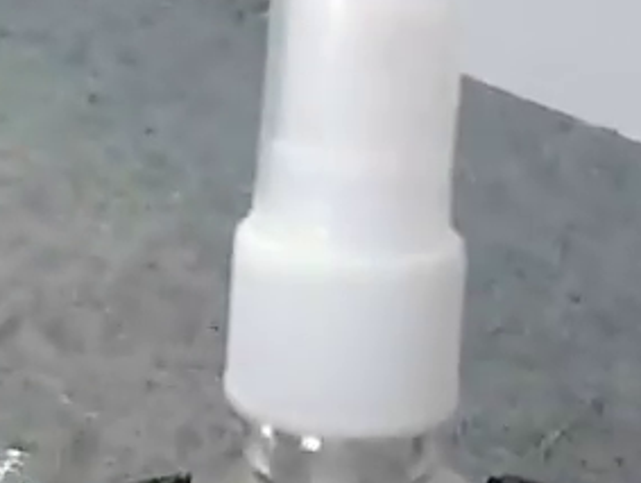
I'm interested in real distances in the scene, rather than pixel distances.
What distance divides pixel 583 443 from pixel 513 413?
0.029m

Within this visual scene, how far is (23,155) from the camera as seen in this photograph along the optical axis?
1.623 feet

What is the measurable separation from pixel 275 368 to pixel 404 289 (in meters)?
0.016

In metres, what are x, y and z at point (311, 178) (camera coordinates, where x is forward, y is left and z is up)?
(0.094, 0.001, 0.006)

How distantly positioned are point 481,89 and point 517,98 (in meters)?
0.021

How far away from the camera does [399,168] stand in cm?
9.4

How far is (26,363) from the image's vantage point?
1.292ft

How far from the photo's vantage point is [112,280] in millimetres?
429

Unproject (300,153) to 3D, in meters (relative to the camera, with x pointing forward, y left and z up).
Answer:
(0.094, 0.002, 0.008)

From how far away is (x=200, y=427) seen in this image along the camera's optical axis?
374 millimetres

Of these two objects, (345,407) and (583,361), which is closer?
(345,407)

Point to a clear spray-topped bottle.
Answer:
[340,268]

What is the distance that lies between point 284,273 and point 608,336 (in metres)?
0.358

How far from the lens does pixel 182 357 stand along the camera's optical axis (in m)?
0.399

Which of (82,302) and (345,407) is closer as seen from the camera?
(345,407)

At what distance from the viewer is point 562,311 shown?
439 millimetres

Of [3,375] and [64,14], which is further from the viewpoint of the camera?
[64,14]

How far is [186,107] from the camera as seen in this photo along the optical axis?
530 millimetres
